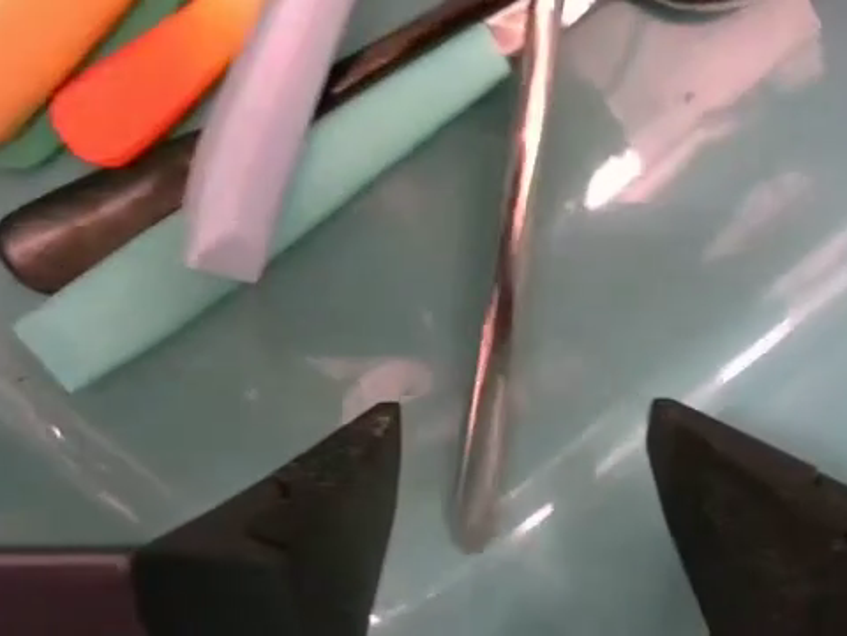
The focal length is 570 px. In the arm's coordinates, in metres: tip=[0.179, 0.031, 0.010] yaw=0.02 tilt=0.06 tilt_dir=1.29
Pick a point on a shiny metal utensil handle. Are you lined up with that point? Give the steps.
Shiny metal utensil handle: pixel (505, 301)
Spot straight below the gripper: (515, 372)
Gap right in the picture: about -0.003 m
Gap up in the picture: about 0.017 m
Picture right, in the arm's axes = (cos(yaw), sin(yaw)) = (cos(0.02), sin(0.02)) = (1.000, 0.020)
Picture up, in the arm's axes = (-sin(yaw), cos(yaw)) = (-0.020, 1.000)
Move = gap right * picture right + gap up * picture up = -0.003 * (1.000, 0.020) + 0.017 * (-0.020, 1.000) = (-0.003, 0.017) m
Target = tip + move = (0.179, 0.031) + (-0.003, 0.017) = (0.176, 0.048) m
Length of the move = sqrt((-0.003)^2 + 0.017^2) = 0.017 m
Lined up (within 0.02 m)? 0.017 < 0.02, so yes
